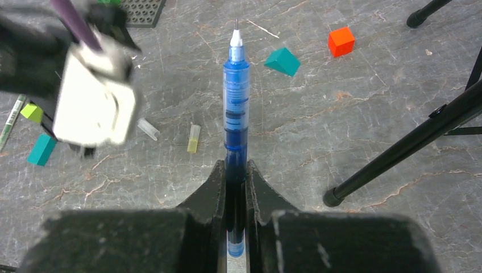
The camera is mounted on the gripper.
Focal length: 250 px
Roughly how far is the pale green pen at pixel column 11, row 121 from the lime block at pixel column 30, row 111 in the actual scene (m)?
0.073m

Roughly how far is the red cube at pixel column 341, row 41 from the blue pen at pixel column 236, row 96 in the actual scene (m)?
0.296m

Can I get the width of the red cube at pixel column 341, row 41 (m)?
0.035m

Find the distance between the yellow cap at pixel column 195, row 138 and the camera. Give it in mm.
343mm

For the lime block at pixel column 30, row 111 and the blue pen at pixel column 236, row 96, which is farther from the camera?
The lime block

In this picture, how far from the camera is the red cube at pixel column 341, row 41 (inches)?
12.7in

